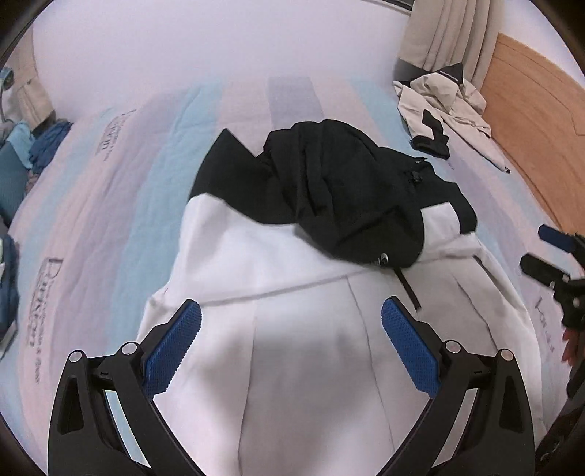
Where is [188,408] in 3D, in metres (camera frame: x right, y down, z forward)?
(-0.104, 0.169, 0.158)

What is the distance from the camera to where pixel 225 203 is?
26.1cm

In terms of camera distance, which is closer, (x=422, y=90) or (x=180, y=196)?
(x=180, y=196)

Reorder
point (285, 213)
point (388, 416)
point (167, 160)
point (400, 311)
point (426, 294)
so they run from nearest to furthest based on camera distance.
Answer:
1. point (400, 311)
2. point (388, 416)
3. point (426, 294)
4. point (285, 213)
5. point (167, 160)

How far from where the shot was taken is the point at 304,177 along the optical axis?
0.30m

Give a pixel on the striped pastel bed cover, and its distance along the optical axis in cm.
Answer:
[109, 204], 33.9 cm

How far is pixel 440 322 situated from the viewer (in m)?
0.23

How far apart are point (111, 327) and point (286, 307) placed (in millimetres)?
240

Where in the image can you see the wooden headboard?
(533, 121)

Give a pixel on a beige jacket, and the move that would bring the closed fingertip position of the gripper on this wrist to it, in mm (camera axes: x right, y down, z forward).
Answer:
(449, 98), offset (566, -537, 404)

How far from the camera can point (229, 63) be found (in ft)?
1.99

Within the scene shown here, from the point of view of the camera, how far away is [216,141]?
0.882 ft

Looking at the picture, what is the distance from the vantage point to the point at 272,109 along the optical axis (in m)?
0.53

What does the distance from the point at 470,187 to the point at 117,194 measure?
843 mm

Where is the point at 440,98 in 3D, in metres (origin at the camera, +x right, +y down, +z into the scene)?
(0.538, -0.511, 0.562)

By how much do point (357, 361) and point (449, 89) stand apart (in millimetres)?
874

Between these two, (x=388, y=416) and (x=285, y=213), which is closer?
(x=388, y=416)

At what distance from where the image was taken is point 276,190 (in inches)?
13.55

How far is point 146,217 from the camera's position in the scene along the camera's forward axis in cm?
33.0

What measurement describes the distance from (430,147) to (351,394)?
0.61 meters
